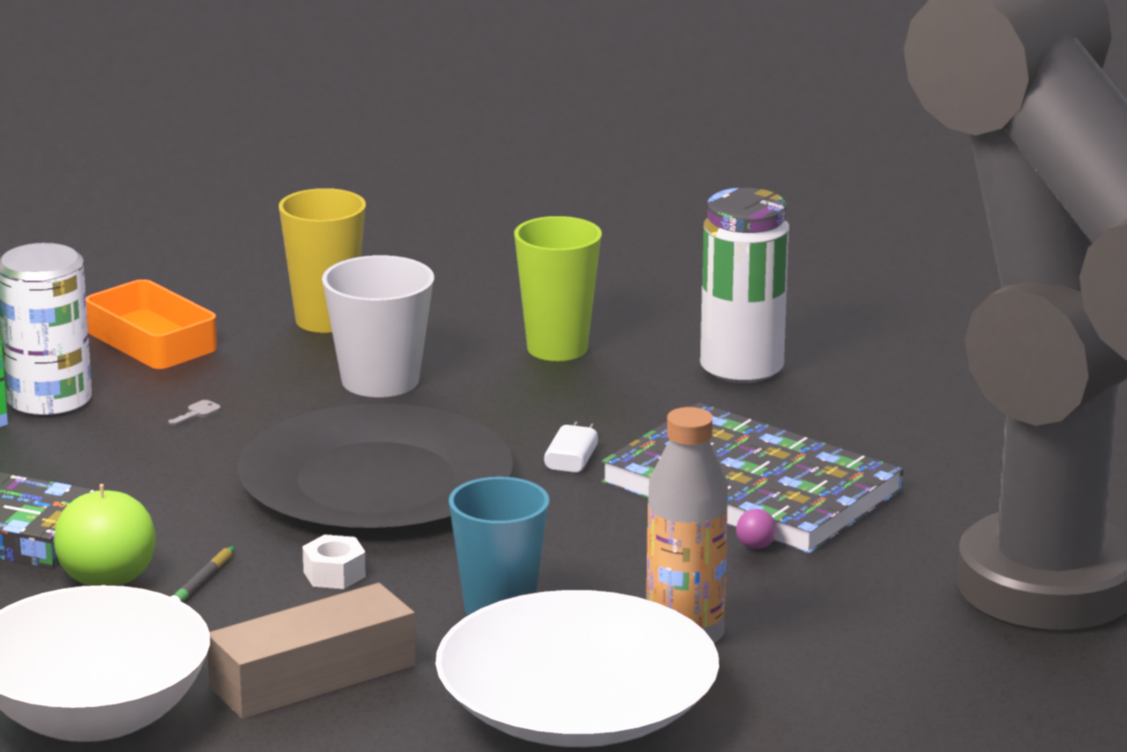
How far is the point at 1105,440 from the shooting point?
2.19m

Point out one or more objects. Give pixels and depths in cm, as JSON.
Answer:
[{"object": "jar", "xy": [744, 285], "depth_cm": 253.4}, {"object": "ball", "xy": [756, 528], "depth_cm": 230.7}]

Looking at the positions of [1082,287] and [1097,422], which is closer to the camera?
[1082,287]

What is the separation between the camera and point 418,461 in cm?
243.9

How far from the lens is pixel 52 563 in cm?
229.0

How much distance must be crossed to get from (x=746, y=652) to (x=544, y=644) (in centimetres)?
13.7

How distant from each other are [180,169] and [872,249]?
2.125ft

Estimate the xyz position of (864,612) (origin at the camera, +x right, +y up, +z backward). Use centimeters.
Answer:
(20.8, -16.4, -224.2)

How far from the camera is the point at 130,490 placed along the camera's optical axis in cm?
240.3

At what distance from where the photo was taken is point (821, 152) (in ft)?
9.95

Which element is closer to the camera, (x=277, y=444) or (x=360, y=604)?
(x=360, y=604)

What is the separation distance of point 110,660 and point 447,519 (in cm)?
31.2

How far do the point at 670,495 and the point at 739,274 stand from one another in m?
0.42

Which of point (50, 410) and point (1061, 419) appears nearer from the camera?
point (1061, 419)

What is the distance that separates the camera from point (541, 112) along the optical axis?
312.7 centimetres

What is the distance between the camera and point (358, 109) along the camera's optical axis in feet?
10.27

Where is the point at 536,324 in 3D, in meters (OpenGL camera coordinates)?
(-0.022, 0.041, -2.602)

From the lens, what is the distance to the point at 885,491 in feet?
7.85
